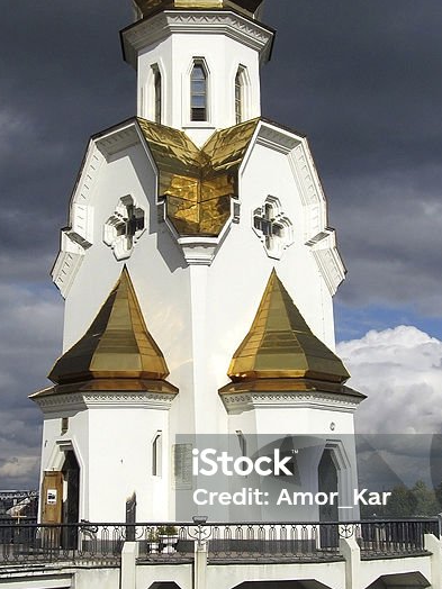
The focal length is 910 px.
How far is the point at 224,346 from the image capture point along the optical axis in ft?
72.9

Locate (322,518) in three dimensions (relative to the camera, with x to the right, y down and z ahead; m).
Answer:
(2.39, 5.31, 21.72)

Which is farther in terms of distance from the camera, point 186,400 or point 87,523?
point 186,400

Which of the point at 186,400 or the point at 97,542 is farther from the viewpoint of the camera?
the point at 186,400

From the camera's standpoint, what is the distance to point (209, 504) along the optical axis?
20876 mm

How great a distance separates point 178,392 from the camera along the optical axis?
2173cm

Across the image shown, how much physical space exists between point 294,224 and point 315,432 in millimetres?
6740

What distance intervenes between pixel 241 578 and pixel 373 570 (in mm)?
2936

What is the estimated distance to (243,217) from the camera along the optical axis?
77.6 ft

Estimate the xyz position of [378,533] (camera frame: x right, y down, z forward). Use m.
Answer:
(3.37, 5.11, 19.67)

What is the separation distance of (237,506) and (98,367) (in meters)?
4.54

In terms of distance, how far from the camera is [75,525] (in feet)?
58.2

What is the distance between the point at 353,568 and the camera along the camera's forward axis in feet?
57.0

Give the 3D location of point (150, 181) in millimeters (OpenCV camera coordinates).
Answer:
(-1843, -2940, 23680)

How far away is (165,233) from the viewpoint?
75.0 ft

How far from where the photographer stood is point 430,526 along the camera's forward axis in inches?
801

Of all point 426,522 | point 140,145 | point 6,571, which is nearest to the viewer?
point 6,571

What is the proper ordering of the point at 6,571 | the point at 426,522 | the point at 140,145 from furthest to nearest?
the point at 140,145 > the point at 426,522 > the point at 6,571

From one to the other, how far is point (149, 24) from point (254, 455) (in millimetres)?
12876

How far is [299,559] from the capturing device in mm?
17169

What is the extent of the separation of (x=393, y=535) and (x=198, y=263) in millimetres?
7618

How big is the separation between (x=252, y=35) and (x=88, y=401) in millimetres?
12049
